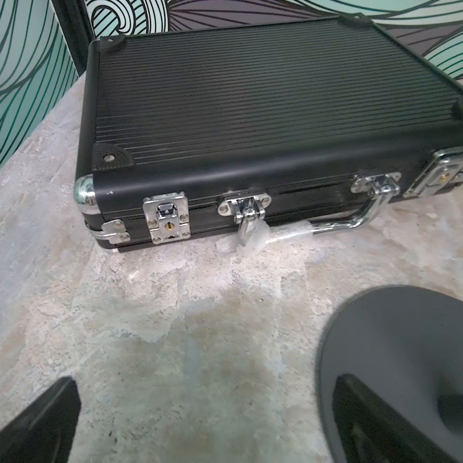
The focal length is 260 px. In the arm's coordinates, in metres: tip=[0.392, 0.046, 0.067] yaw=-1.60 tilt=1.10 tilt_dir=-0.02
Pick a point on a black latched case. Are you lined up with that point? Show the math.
Black latched case: pixel (293, 121)
Where the gripper would land if it went straight down: (207, 402)
Offset right in the image ≈ 0.063 m
Offset up in the image ≈ 0.155 m
Image right, in the arm's axes = (cos(yaw), sin(yaw)) = (cos(-1.60), sin(-1.60)) = (-0.029, -1.000)
Image up, in the arm's axes = (-sin(yaw), cos(yaw)) = (1.000, -0.029)
Move = offset right · image right + offset up · image up = 0.063 · (-0.029, -1.000) + 0.155 · (1.000, -0.029) = (0.153, -0.067) m
Goal = tip + move = (0.392, 0.046) + (0.153, -0.067) = (0.545, -0.021) m
Distance to move = √(0.153² + (-0.067)²) = 0.167 m
Lined up (within 0.02 m)? 0.167 ≥ 0.02, so no
